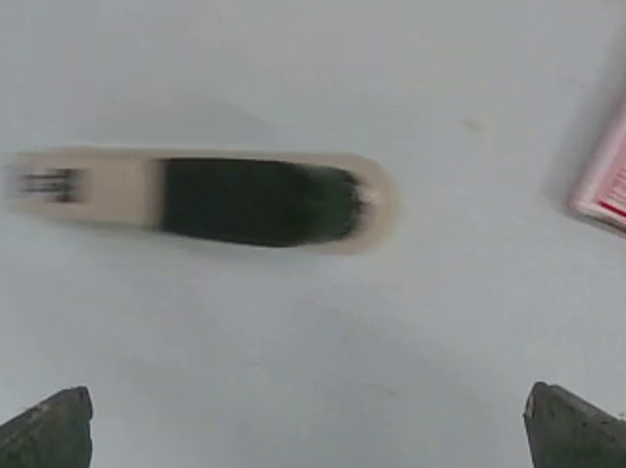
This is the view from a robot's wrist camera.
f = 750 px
Less than 0.05 m between the lens and the point at (x=623, y=447)?
Answer: no
closer one? the point at (x=611, y=225) / the point at (x=231, y=261)
Answer: the point at (x=611, y=225)
What's the as-the-crow-flies distance from the point at (x=505, y=165) to the point at (x=242, y=215)? Roughly is fine.
Answer: 0.09 m
What's the range from the camera to the point at (x=461, y=374)? Roughly is fine.
Answer: 0.27 m
In the actual world, the point at (x=461, y=374) is how far from the point at (x=210, y=179)? Roughly is fine.
Answer: 0.11 m
